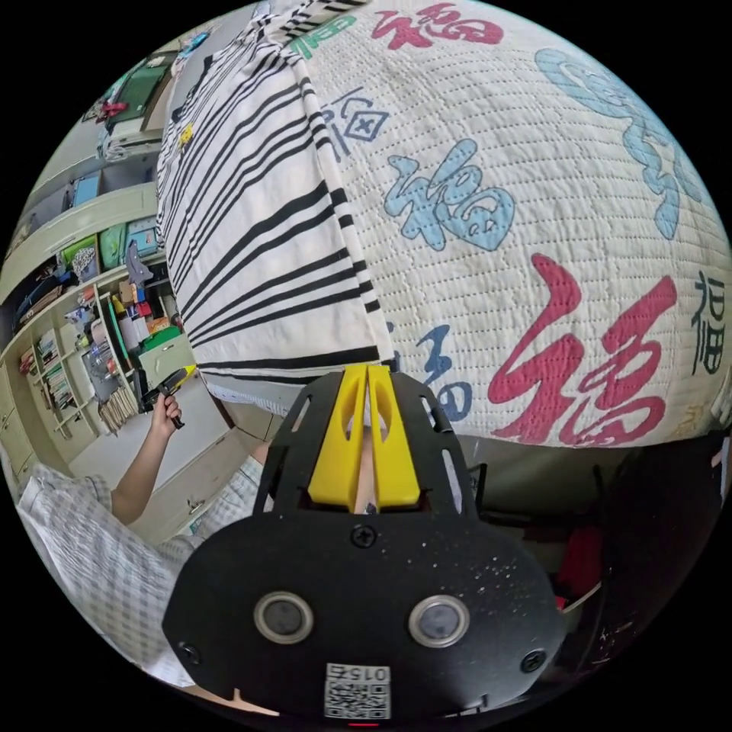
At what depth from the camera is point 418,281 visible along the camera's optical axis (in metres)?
0.157

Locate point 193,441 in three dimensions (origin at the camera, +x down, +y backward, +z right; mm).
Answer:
(895, -2205, -2308)

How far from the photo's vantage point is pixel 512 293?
128 millimetres

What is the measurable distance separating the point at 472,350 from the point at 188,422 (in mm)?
3185

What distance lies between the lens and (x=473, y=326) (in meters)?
0.154

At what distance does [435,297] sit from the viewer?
0.518 feet

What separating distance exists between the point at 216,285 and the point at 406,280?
0.291m

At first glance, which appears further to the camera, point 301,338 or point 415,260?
point 301,338

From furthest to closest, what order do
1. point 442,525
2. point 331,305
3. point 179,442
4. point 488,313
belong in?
point 179,442, point 331,305, point 488,313, point 442,525

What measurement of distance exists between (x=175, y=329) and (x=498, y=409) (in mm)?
2628

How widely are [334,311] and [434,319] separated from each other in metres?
0.092

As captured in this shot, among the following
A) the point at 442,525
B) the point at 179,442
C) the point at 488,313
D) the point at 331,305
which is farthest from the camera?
the point at 179,442

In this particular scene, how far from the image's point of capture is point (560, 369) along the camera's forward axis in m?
0.130

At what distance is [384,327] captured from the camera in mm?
190

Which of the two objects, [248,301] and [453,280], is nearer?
[453,280]

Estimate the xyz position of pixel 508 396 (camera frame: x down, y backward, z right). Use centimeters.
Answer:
(1.9, -16.0, 12.0)

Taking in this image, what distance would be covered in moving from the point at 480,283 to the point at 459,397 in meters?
0.099

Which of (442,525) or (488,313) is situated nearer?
(442,525)

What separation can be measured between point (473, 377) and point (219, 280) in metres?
0.348

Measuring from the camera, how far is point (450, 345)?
0.554ft

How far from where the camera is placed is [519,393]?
154mm

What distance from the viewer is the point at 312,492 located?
60mm

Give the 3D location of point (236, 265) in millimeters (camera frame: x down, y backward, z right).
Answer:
(-136, -224, -166)
